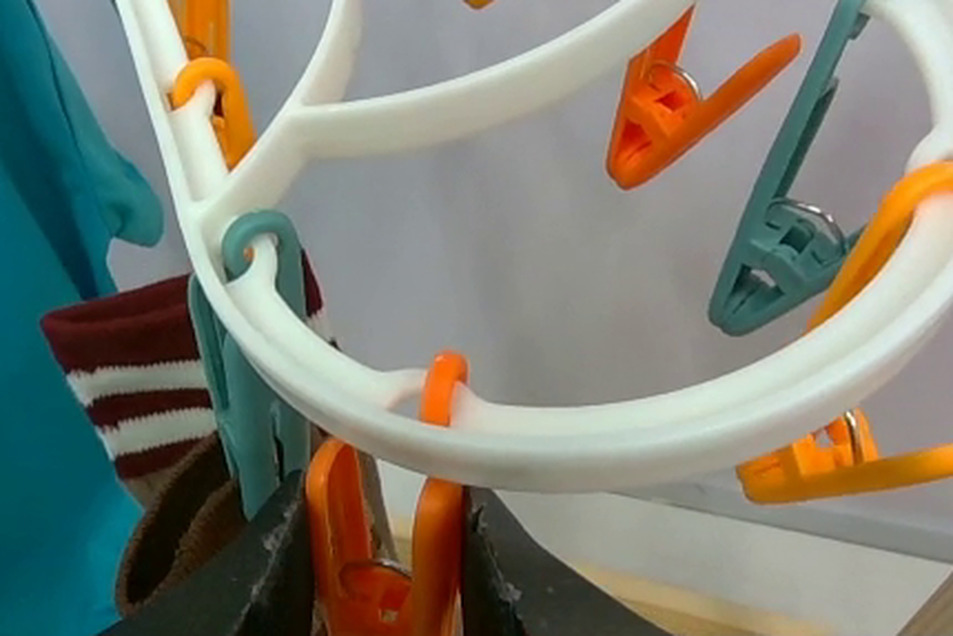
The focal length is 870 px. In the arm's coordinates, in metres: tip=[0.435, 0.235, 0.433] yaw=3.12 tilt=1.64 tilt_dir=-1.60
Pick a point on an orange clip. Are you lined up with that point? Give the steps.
Orange clip: at (810, 470)
Spot straight below the gripper: (384, 495)
Gap right in the image ≈ 0.071 m
Gap up in the image ≈ 0.001 m
Image right, in the arm's axes = (cos(yaw), sin(yaw)) = (cos(3.12), sin(3.12)) = (-1.000, 0.022)
Image up, in the arm's axes = (-sin(yaw), cos(yaw)) = (-0.022, -1.000)
Move = gap right * image right + gap up * image up = 0.071 * (-1.000, 0.022) + 0.001 * (-0.022, -1.000) = (-0.071, 0.001) m
Goal = tip + move = (0.435, 0.235) + (-0.071, 0.001) = (0.364, 0.236) m
Distance to move = sqrt((-0.071)^2 + 0.001^2) = 0.071 m
Lined up (within 0.02 m)? 0.071 >= 0.02, so no
